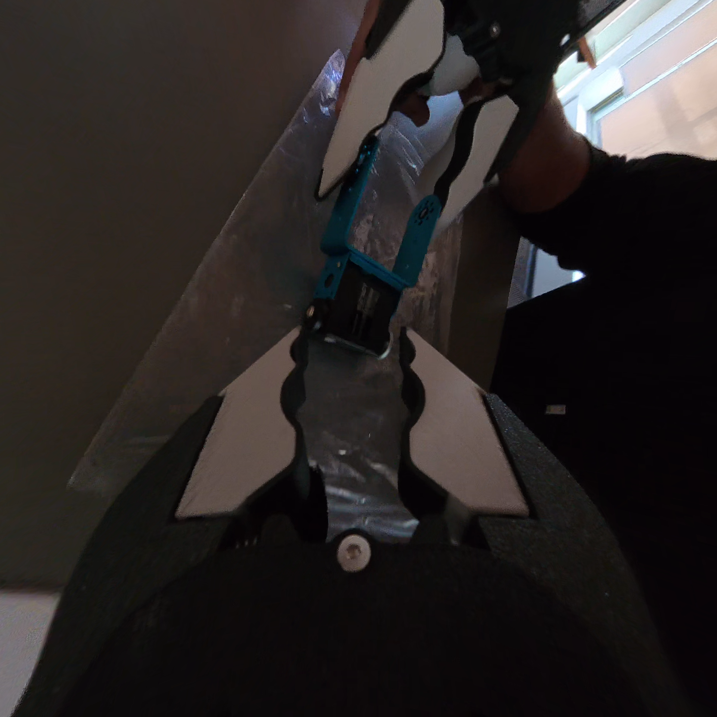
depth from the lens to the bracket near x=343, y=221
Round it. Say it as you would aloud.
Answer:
Fifteen centimetres.
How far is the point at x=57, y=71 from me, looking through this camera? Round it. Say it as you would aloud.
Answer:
Twelve centimetres.
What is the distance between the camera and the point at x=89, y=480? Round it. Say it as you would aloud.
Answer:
Ten centimetres.
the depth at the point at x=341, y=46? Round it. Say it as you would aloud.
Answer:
Twenty-four centimetres.
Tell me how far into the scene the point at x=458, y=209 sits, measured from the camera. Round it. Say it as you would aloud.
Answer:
Nineteen centimetres.
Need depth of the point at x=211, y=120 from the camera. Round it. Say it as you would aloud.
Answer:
Sixteen centimetres.
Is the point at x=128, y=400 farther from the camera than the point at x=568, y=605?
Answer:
Yes.
